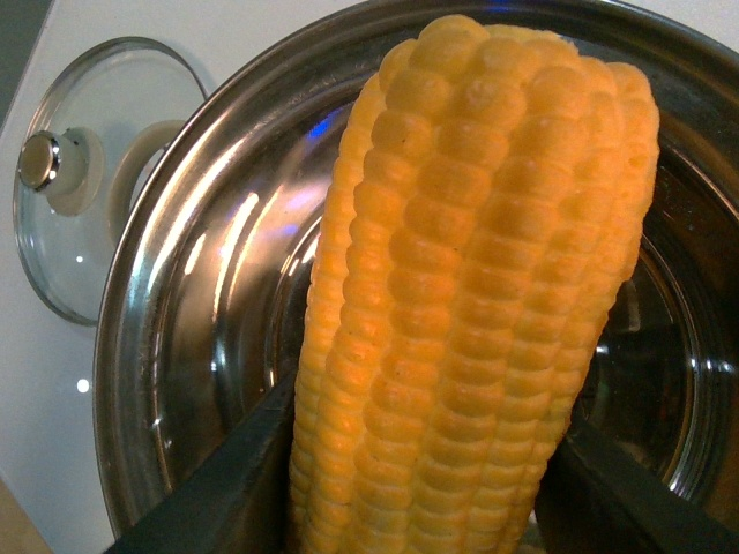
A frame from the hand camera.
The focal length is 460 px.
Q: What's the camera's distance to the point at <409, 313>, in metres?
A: 0.067
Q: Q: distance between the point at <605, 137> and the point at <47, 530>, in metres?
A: 0.507
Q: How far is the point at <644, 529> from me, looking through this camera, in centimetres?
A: 6.0
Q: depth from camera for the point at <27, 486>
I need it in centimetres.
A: 40.4
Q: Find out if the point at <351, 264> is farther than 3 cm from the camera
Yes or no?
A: yes
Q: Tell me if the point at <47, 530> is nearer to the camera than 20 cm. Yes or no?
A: no
